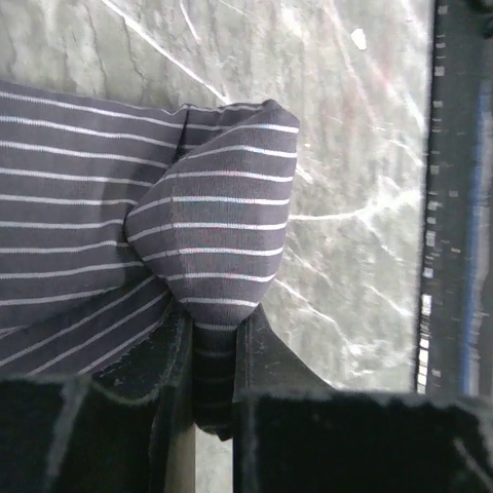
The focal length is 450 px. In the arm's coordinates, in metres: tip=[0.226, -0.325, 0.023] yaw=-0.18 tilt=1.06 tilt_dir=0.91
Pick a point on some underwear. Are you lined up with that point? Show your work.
Underwear: pixel (219, 226)
Where the gripper would land, going straight down: (198, 297)
Gap right in the image ≈ -0.022 m (as if seen from straight overhead; perspective puts the point's pixel right of the landing spot)
Gap up in the image ≈ 0.024 m
Image right, in the arm's axes = (cos(yaw), sin(yaw)) = (cos(-0.18), sin(-0.18)) = (0.984, -0.179)
Image up, in the arm's axes = (-sin(yaw), cos(yaw)) = (0.179, 0.984)
Move = gap right × image right + gap up × image up = -0.022 × (0.984, -0.179) + 0.024 × (0.179, 0.984) = (-0.017, 0.028) m
Target = tip + move = (0.226, -0.325) + (-0.017, 0.028) = (0.209, -0.297) m
Distance to move = √((-0.017)² + 0.028²) = 0.033 m
Lined up (within 0.02 m)? 0.033 ≥ 0.02, so no
